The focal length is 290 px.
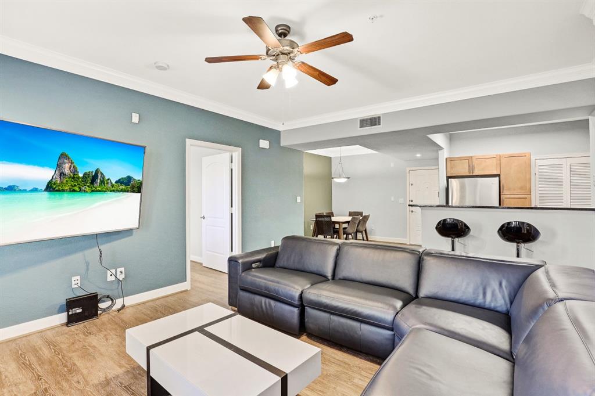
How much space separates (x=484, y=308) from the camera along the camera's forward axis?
2.11m

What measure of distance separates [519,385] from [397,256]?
1575mm

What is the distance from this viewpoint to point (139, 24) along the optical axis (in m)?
2.36

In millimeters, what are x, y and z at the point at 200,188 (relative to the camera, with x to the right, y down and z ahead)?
(-1870, -184, 5594)

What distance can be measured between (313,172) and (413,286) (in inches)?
245

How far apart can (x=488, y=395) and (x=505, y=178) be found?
5.39m

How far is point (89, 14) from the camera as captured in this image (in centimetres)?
222

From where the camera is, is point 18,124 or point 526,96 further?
point 526,96

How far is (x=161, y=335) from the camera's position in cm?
188

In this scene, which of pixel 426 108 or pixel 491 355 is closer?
pixel 491 355

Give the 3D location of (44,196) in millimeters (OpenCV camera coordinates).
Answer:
(-2295, -13, 2641)

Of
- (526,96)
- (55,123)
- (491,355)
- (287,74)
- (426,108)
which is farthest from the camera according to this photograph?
(426,108)

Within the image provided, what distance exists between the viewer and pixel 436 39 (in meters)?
2.58

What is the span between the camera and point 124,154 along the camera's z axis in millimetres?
3211

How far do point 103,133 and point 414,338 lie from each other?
3.53 m

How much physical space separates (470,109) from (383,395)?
368 cm

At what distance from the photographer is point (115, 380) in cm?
202

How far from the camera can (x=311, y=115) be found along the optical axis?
496 cm

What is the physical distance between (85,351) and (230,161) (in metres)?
3.05

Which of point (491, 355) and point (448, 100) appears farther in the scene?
point (448, 100)

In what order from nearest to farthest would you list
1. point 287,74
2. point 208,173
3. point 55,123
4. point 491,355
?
point 491,355 → point 287,74 → point 55,123 → point 208,173

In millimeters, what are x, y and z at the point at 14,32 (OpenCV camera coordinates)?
(-2379, -1393, 2445)

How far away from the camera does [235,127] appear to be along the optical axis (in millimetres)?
4703
